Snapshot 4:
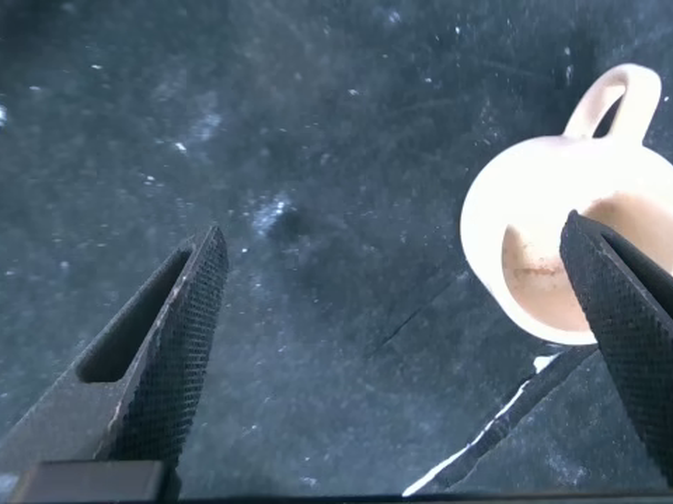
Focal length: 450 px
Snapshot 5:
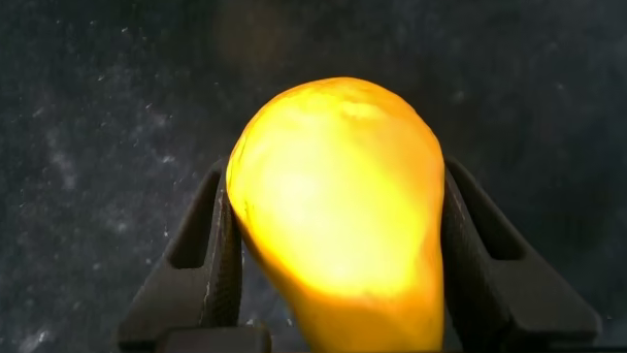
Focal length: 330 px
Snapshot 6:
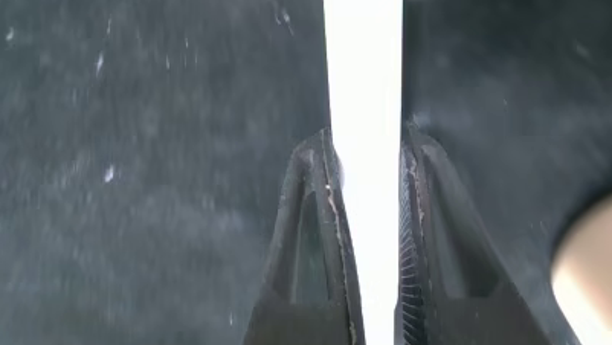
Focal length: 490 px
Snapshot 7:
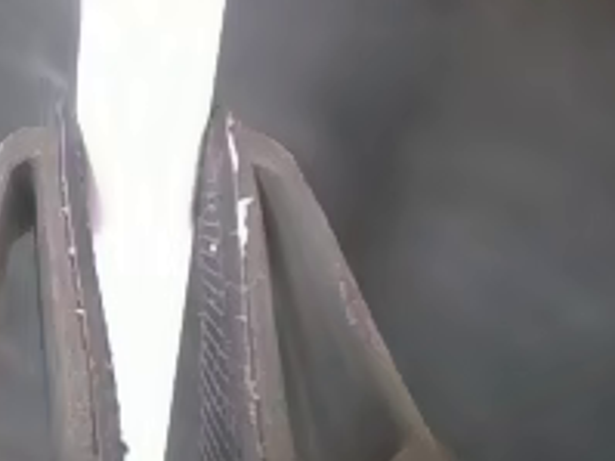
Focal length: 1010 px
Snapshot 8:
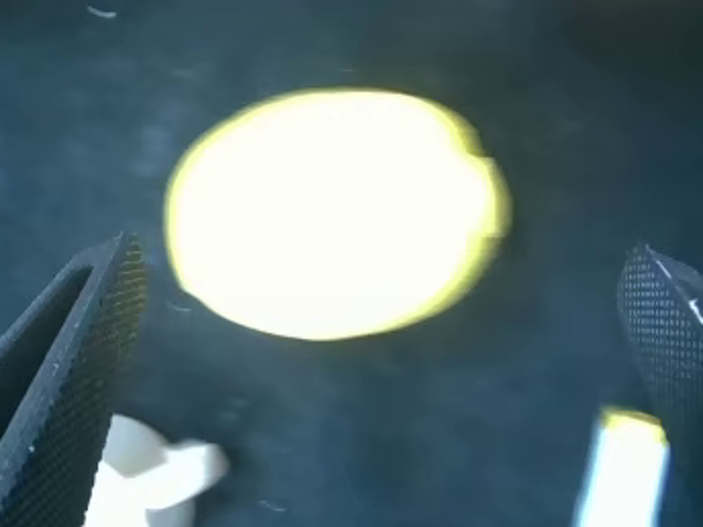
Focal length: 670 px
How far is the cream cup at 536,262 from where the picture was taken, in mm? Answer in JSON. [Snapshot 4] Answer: {"estimate_mm": 149}
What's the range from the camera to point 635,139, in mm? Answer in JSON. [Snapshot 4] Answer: {"estimate_mm": 110}
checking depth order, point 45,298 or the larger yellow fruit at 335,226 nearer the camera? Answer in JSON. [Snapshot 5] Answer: {"estimate": "larger yellow fruit at 335,226"}
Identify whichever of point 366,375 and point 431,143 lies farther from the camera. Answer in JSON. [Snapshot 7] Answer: {"estimate": "point 431,143"}
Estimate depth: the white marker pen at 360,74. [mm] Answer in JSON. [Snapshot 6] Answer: {"estimate_mm": 99}
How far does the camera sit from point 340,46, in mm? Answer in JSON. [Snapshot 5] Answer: {"estimate_mm": 155}
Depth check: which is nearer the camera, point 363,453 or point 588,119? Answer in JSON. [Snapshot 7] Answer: {"estimate": "point 363,453"}
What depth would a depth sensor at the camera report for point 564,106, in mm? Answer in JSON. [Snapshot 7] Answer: {"estimate_mm": 229}
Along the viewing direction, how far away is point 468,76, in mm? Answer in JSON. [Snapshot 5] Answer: {"estimate_mm": 168}
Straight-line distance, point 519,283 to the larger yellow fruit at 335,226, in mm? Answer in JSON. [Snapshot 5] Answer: {"estimate_mm": 39}
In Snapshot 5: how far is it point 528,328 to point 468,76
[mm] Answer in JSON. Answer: {"estimate_mm": 137}
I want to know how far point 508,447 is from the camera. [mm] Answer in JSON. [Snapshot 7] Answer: {"estimate_mm": 245}
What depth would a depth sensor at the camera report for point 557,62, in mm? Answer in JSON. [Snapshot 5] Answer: {"estimate_mm": 174}
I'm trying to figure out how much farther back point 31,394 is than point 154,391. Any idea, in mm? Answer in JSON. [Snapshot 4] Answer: {"estimate_mm": 92}
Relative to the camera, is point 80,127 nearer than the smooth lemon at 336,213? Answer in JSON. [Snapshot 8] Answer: {"estimate": false}
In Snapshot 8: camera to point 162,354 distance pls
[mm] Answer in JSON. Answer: {"estimate_mm": 212}
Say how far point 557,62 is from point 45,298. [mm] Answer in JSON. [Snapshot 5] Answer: {"estimate_mm": 278}
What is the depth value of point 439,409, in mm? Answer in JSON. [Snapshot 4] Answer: {"estimate_mm": 171}
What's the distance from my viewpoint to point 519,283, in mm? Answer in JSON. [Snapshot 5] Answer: {"estimate_mm": 69}
